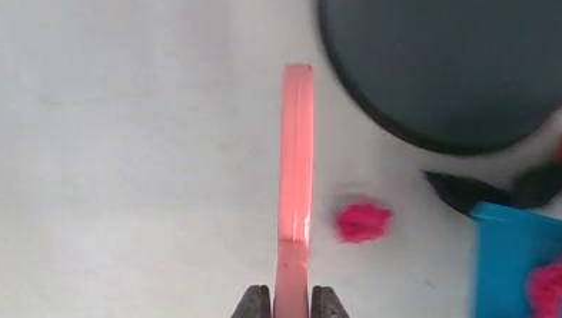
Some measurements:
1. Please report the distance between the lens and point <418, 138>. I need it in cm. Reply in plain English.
Its depth is about 47.3 cm.
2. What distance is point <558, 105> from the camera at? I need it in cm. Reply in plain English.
I'd say 40.7 cm.
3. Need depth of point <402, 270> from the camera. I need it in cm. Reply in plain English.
45.5 cm.
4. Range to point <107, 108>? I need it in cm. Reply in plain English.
Maybe 45.8 cm.
